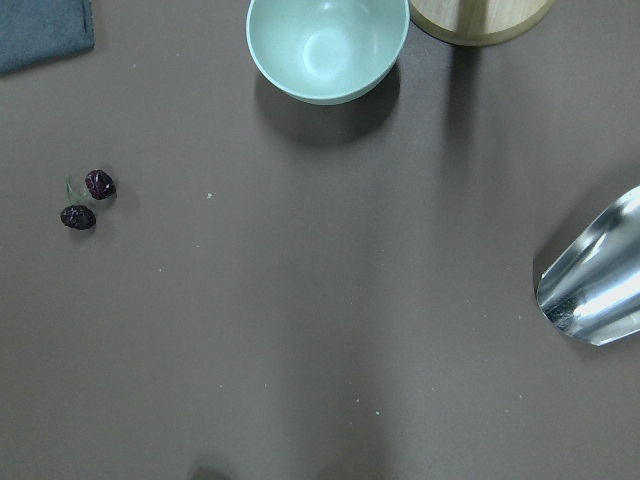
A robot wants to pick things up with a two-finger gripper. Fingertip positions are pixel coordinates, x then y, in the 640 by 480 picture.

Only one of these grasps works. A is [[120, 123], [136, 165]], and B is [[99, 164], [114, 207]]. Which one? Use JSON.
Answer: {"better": "B", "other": "misses"}

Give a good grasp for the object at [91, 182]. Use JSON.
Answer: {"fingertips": [[87, 195], [124, 177]]}

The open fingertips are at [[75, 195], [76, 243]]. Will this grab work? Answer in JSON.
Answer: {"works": true}

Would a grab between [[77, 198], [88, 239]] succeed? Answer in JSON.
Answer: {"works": true}

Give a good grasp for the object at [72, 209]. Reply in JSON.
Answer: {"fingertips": [[80, 197], [83, 240]]}

